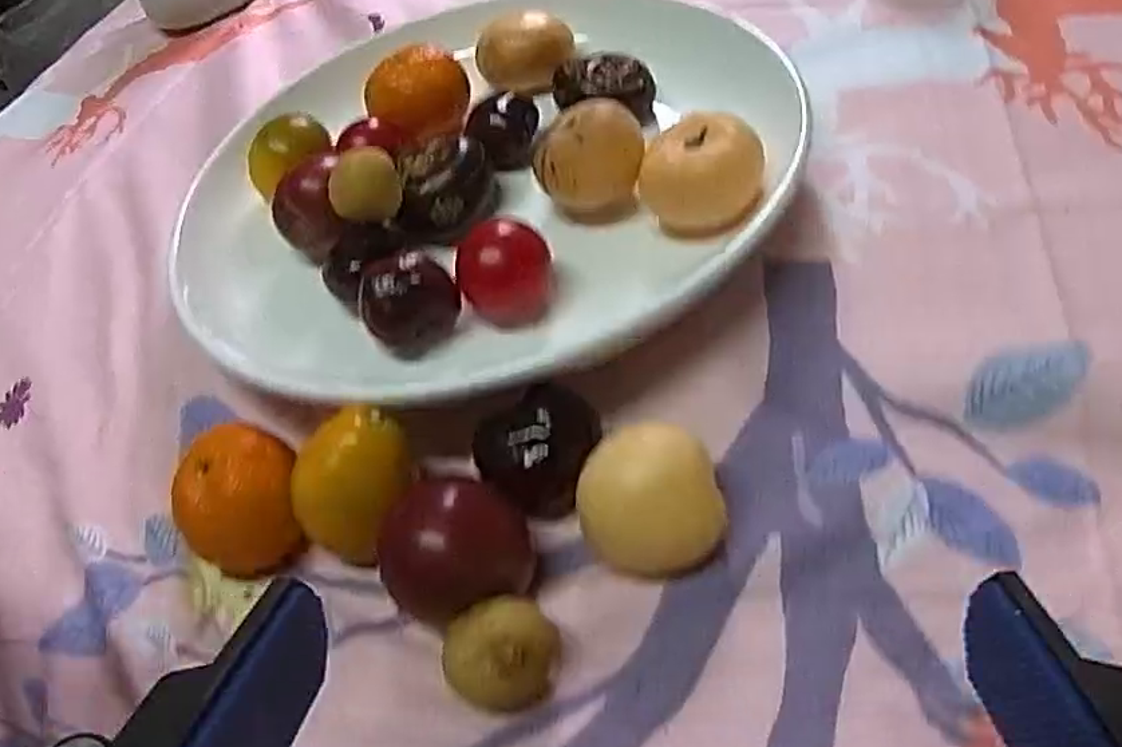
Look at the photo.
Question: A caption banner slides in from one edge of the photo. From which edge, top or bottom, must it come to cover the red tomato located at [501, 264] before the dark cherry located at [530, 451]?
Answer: Top

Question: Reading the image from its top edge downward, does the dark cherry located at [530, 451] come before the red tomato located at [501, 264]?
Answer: No

